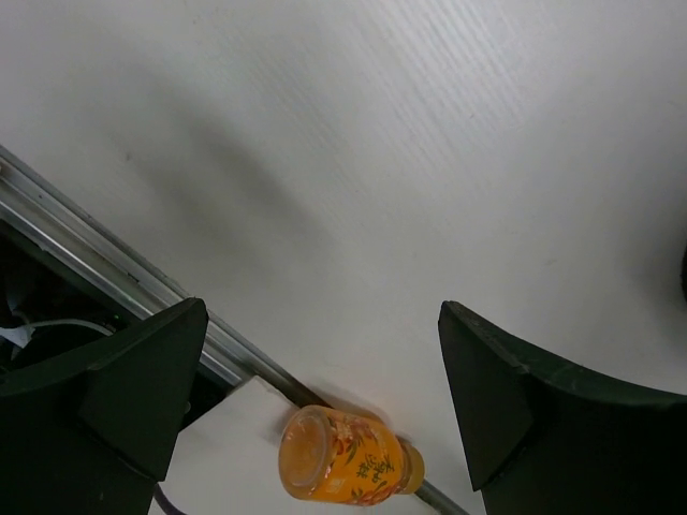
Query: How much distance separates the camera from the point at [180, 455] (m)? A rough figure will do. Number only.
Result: 0.36
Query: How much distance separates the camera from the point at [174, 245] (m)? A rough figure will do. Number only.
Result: 0.27
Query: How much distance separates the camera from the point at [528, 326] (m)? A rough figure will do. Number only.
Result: 0.32
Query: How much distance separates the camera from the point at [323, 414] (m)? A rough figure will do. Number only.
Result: 0.31
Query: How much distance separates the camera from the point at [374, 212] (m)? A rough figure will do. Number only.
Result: 0.27
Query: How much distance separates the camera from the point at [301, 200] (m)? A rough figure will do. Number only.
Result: 0.26
